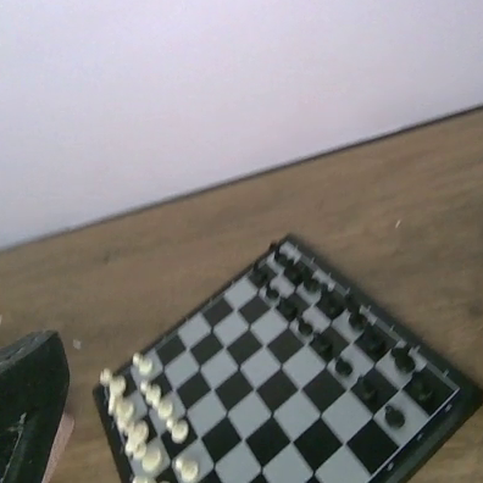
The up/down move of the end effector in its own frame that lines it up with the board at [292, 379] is 0.272 m down.
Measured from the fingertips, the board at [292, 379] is 0.370 m away.
